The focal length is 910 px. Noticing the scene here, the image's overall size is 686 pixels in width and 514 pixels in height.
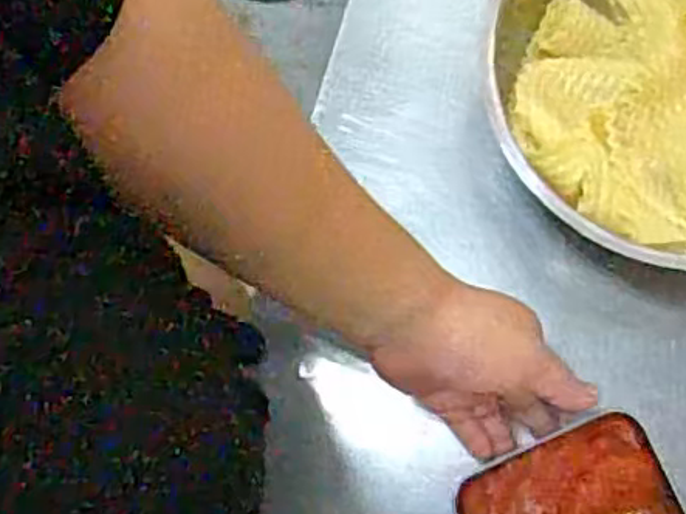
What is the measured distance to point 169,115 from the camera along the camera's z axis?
389 millimetres

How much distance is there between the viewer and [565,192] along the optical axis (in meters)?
0.560

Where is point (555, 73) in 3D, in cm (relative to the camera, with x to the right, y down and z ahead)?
(14.9, -12.9, 62.8)

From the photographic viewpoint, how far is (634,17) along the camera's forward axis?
62.3 cm

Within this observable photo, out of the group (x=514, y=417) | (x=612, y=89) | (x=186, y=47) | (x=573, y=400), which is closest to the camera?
(x=186, y=47)

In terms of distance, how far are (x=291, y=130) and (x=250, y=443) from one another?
14.4 cm

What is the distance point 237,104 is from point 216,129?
0.57 inches

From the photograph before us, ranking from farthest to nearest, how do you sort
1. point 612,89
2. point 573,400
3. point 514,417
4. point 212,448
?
1. point 612,89
2. point 514,417
3. point 573,400
4. point 212,448

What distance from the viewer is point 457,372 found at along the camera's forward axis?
19.16 inches

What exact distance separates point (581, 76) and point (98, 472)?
0.414m

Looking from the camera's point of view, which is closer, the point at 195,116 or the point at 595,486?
the point at 195,116

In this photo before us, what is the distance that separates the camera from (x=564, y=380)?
1.640 ft

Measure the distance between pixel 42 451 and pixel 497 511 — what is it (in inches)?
11.06

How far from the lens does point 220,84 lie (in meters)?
0.393

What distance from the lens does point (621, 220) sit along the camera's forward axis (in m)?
0.556

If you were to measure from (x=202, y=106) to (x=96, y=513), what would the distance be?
7.04 inches

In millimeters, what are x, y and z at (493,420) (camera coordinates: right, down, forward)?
(93, 101, 562)

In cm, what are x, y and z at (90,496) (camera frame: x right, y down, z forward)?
(-10.7, 10.1, 40.0)

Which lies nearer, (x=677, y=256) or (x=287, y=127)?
(x=287, y=127)

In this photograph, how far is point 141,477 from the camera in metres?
0.409

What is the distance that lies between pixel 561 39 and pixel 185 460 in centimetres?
39.0

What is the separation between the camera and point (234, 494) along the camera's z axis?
1.377 ft

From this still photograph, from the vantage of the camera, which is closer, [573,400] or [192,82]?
[192,82]
